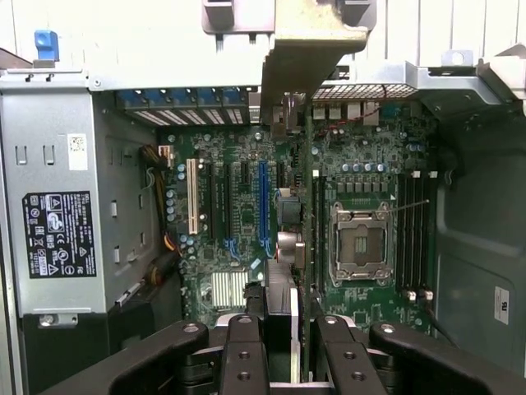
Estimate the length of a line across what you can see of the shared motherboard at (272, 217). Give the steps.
Physical size ~ 31.7 cm
Edge pixels: (166, 217), (433, 217)
Size in pixels = 433 - 166 = 267 px
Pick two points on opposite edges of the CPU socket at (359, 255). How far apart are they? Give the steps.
Physical size ~ 8.3 cm
Edge pixels: (358, 211), (360, 280)
Size in pixels = sqrt((360 - 358)**2 + (280 - 211)**2) = 69 px
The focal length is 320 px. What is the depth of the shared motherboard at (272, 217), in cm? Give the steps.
Depth = focal length * physical size / size in pixels = 320 * 31.7 / 267 = 38.0 cm
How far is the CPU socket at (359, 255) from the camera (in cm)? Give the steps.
Depth = focal length * physical size / size in pixels = 320 * 8.3 / 69 = 38.5 cm
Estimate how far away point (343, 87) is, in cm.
28.5
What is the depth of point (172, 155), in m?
0.362
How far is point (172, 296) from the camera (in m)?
0.342
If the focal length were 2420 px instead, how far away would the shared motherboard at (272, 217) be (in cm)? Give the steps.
Depth = focal length * physical size / size in pixels = 2420 * 31.7 / 267 = 287.3 cm
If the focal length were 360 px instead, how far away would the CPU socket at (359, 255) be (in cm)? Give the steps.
Depth = focal length * physical size / size in pixels = 360 * 8.3 / 69 = 43.3 cm
